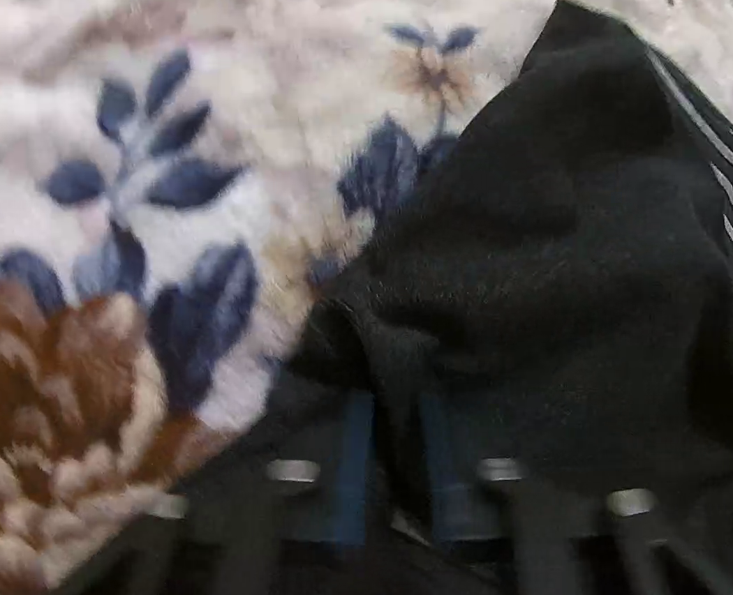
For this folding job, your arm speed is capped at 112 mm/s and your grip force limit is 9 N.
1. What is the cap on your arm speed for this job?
My arm speed is capped at 112 mm/s.
2. Along the viewing direction, how far away is the floral fleece blanket at column 179, row 31?
4.9 inches
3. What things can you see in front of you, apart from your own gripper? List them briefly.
A black garment, a floral blanket
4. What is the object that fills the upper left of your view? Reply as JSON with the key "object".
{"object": "floral blanket"}
5. Depth reading at the small black garment at column 569, row 234?
4.9 inches
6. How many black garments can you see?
One
